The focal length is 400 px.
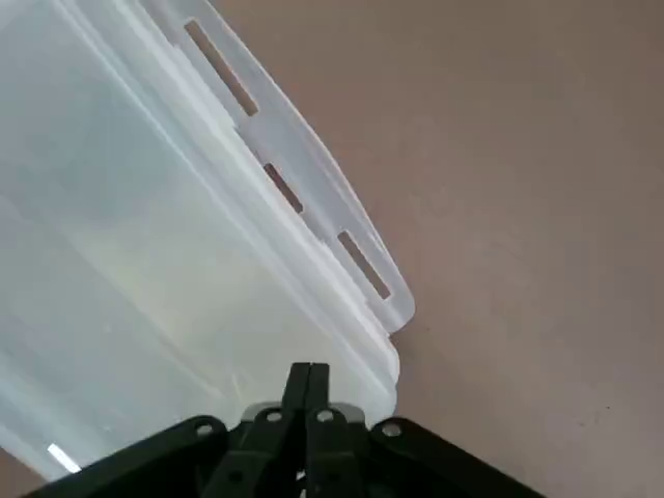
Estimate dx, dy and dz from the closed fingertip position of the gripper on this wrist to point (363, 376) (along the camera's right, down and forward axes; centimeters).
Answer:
(3.0, 3.9, 14.0)

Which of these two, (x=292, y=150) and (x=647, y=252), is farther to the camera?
(x=647, y=252)

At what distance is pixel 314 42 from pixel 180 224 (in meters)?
0.143

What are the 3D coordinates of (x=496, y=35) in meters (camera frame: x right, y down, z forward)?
(0.104, -0.140, 0.255)

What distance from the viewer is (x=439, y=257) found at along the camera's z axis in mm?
298

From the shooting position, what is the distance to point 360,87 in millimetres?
257

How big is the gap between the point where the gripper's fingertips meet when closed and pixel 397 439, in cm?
6.3

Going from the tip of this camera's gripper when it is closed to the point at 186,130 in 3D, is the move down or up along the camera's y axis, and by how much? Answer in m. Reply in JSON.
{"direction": "up", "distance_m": 0.108}

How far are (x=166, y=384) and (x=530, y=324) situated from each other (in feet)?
0.937

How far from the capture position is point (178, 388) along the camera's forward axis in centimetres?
29.3

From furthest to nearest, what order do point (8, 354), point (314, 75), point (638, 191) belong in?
point (638, 191)
point (8, 354)
point (314, 75)

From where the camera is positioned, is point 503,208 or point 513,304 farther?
point 513,304

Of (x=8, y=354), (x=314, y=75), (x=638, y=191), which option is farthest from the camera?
(x=638, y=191)

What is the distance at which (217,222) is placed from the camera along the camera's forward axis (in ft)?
0.863

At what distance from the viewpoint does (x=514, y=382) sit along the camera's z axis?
340 millimetres

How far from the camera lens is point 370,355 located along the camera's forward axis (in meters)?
0.292

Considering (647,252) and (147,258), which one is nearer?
(147,258)

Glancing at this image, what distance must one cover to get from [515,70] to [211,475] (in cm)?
28.6

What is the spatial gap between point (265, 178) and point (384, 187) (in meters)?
0.110

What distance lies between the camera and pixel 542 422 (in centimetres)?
35.7

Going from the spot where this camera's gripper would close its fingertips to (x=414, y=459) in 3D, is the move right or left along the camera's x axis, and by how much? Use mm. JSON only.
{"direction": "right", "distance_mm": 26}

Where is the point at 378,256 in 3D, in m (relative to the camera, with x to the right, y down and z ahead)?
(0.032, 0.001, 0.292)

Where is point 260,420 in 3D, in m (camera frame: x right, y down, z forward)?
(-0.019, 0.044, 0.107)

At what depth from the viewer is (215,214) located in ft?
0.857

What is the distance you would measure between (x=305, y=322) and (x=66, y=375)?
0.564 ft

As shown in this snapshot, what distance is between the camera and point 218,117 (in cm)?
17.8

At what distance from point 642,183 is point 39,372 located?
0.456 m
